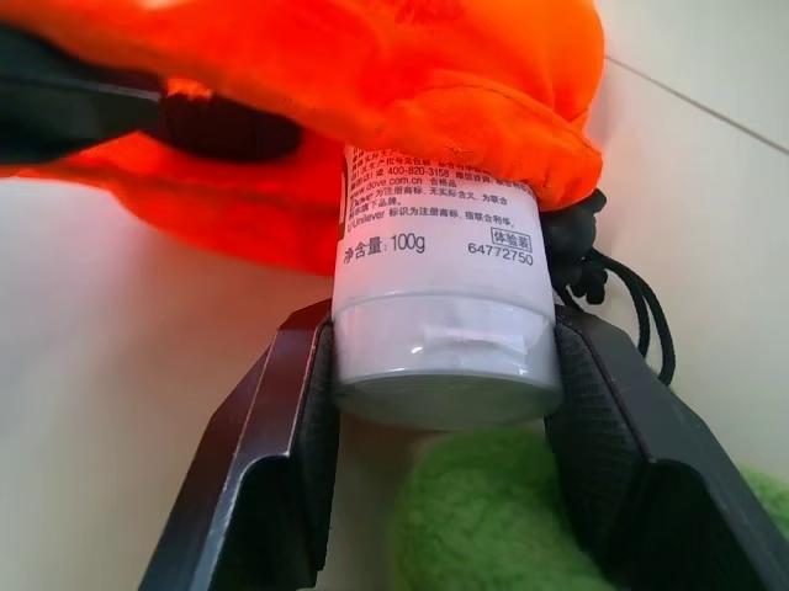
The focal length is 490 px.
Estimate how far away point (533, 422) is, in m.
0.081
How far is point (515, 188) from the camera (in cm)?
8.4
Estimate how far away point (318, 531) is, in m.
0.064
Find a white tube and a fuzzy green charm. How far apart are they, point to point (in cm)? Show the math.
White tube: at (441, 308), depth ≈ 7.1 cm
Fuzzy green charm: at (481, 522), depth ≈ 7.6 cm
Offset in the image plane ≈ 3.4 cm
Depth offset = 7.6 − 7.1 = 0.5 cm
Total distance = √(offset in the image plane² + depth offset²) = √(3.4² + 0.5²) = 3.4 cm
